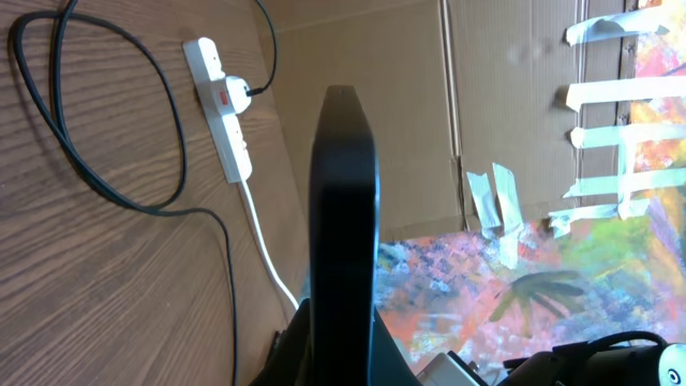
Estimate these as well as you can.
Is point (306, 201) or is point (413, 80) the farther one from the camera? Point (306, 201)
Is point (487, 316) or is point (183, 184) the farther one from the camera? Point (487, 316)
Is point (208, 368) or is point (137, 207) the farther one from the camera? Point (208, 368)
Find the distance between point (455, 297) and the camera. Give it in inches. A rough figure will do. 42 in
Distance from point (455, 297) to point (306, 201) (inches)? A rough figure will do. 21 in
